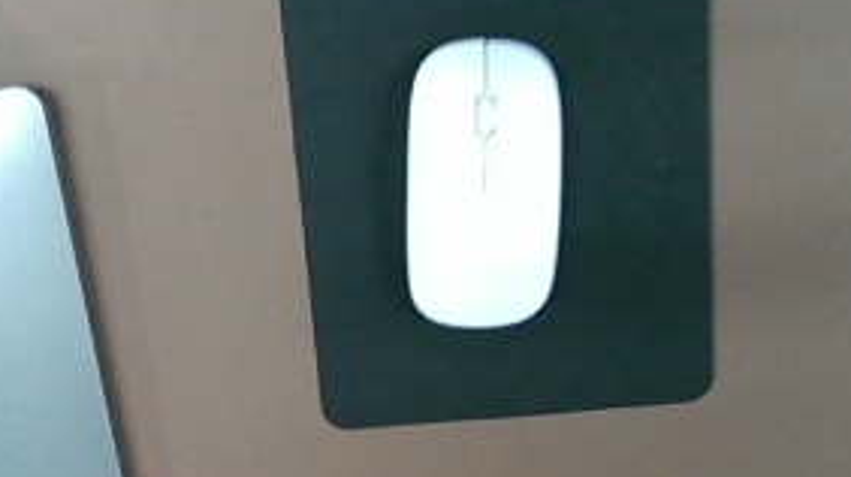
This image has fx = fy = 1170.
The distance between the camera and the white mouse comes out to 436 mm.
The object referred to as the white mouse is roughly 112 mm long.
To fit around the white mouse, the fingers should spread 57 mm.
